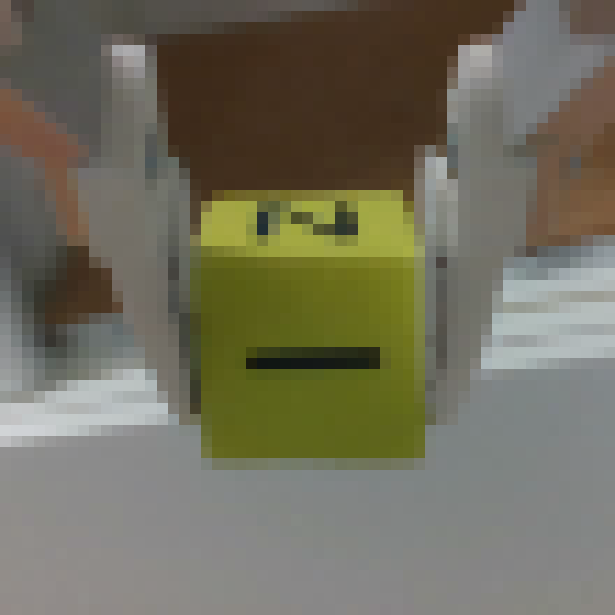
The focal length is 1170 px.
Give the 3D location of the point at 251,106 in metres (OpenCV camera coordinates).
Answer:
(-0.020, -0.074, 0.435)

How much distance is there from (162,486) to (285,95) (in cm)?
17.6

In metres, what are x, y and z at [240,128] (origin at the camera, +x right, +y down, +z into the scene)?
(-0.024, -0.064, 0.427)

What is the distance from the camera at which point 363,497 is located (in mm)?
325

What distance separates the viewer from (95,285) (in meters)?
0.334

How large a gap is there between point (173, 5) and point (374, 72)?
0.321 feet

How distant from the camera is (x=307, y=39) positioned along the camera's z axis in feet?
1.511

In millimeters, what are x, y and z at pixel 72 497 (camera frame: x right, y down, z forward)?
(-63, 52, 318)

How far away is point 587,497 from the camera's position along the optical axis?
1.077 feet

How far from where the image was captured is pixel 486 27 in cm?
43.2

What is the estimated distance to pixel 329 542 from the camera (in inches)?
13.05

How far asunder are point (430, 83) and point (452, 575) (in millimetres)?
176

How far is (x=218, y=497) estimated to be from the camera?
0.322 metres

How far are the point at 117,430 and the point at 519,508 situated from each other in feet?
0.375

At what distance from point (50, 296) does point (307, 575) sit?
10.8 centimetres

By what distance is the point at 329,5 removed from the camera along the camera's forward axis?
0.472 meters

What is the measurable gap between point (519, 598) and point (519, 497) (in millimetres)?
37

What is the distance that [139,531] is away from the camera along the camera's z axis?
1.068 ft
